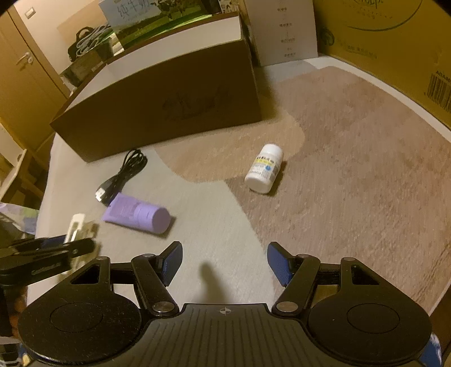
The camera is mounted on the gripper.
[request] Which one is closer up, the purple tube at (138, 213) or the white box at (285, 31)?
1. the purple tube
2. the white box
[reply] 1.
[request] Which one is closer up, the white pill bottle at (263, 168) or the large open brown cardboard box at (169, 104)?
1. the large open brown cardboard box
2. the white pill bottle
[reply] 2.
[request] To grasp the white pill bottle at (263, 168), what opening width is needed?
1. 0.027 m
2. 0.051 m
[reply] 1.
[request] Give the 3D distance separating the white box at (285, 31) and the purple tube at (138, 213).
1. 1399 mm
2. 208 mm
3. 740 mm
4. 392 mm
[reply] 4.
